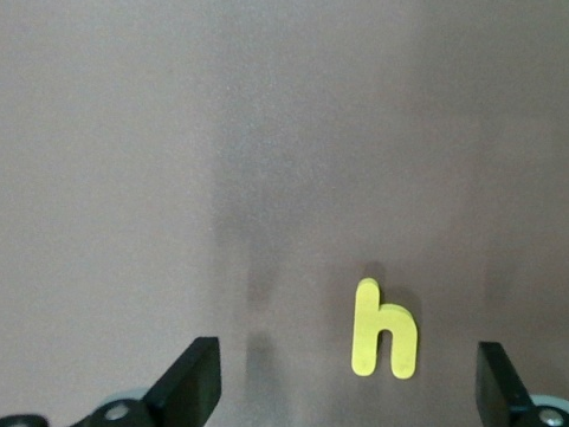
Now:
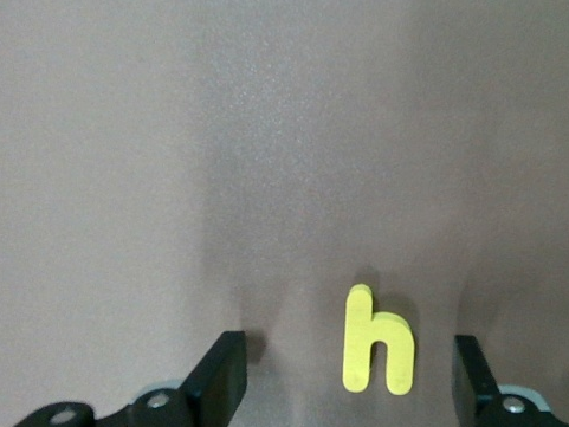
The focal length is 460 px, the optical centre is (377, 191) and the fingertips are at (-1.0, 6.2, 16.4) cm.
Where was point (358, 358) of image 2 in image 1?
[366, 345]
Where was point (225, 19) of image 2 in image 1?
[247, 35]
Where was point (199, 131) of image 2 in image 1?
[222, 137]
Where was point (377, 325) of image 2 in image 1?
[384, 315]
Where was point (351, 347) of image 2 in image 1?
[360, 335]
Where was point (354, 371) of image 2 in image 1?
[362, 357]
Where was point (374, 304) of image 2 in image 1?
[381, 296]
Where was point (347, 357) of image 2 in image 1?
[356, 344]
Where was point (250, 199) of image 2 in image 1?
[268, 199]
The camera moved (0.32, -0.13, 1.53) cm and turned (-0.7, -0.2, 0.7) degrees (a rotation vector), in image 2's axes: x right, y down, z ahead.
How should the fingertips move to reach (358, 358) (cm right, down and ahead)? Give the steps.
In image 1: (366, 345)
Lens distortion: small
Without the rotation = (366, 345) rotated by (0.7, 0.2, -0.7) degrees = (369, 339)
Shift in y = 339 - 358 = -19 px
Pixels from centre = 339 - 191 = 148 px
Depth = (focal length * move down - pixels from centre * move ahead) / shift = (460 * (-0.13) - 148 * 1.53) / (-19) = (-59.8 - 226.44) / (-19) = -286.24 / (-19) = 15.1 cm
Right of the camera = (x - centre x) * depth / focal length = (358 - 377) * 15.1 / 460 = -0.6 cm
Down from the camera = (y - centre y) * depth / focal length = (358 - 191) * 15.1 / 460 = 5.5 cm
Offset = (right, down, depth) - fingertips = (-0.6, 5.5, 15.1) - (-1.0, 6.2, 16.4) = (0.4, -0.7, -1.3) cm
Between the fingers? yes
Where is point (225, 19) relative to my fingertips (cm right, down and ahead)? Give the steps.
In image 1: (247, 35)
Lens distortion: small
Without the rotation = (247, 35) rotated by (0.7, 0.2, -0.7) degrees = (246, 30)
Shift in x = 246 - 225 = 21 px
Pixels from centre = 246 - 377 = -131 px
Depth = (focal length * move right - pixels from centre * move ahead) / shift = (460 * 0.32 - (-131) * 1.53) / 21 = (147.2 - (-200.43)) / 21 = 347.63 / 21 = 16.6 cm
Right of the camera = (x - centre x) * depth / focal length = (225 - 377) * 16.6 / 460 = -5.5 cm
Down from the camera = (y - centre y) * depth / focal length = (19 - 191) * 16.6 / 460 = -6.2 cm
Offset = (right, down, depth) - fingertips = (-5.5, -6.2, 16.6) - (-1.0, 6.2, 16.4) = (-4.5, -12.4, 0.2) cm
Between the fingers? no
